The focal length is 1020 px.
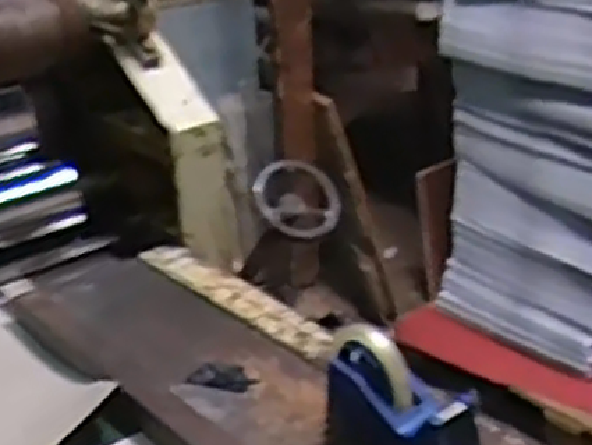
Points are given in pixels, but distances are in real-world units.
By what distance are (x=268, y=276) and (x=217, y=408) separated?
1811 millimetres

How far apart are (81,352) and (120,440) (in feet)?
0.54

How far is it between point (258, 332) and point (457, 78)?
1.35 m

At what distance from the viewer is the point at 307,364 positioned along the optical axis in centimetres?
113.1

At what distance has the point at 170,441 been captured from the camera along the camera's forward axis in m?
0.97

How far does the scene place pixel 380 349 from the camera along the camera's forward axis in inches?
36.50

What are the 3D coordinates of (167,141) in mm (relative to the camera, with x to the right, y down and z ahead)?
(-176, -111, 1408)

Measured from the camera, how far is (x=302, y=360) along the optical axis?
1.14 m

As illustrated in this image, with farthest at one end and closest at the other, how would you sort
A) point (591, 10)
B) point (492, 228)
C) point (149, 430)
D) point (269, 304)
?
point (492, 228)
point (591, 10)
point (269, 304)
point (149, 430)

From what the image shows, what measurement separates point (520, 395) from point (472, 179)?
20.58 inches

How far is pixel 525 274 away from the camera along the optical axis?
7.935 feet

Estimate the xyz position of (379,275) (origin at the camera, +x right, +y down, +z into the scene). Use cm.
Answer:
(22.9, 14.5, 279.2)

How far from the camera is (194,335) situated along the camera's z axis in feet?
3.92

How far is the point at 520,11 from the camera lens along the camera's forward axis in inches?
84.84

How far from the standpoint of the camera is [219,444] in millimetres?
936

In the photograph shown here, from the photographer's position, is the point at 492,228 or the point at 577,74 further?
the point at 492,228

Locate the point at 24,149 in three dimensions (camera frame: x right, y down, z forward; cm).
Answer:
(-42.7, -11.4, 160.6)

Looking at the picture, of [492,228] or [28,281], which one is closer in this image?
[28,281]

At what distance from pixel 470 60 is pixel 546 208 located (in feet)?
1.22

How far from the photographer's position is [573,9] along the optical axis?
6.662 feet

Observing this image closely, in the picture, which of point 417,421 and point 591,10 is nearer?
point 417,421

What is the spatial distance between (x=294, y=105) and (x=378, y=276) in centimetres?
53.9

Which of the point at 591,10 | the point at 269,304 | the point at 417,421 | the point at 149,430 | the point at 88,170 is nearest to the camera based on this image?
the point at 417,421
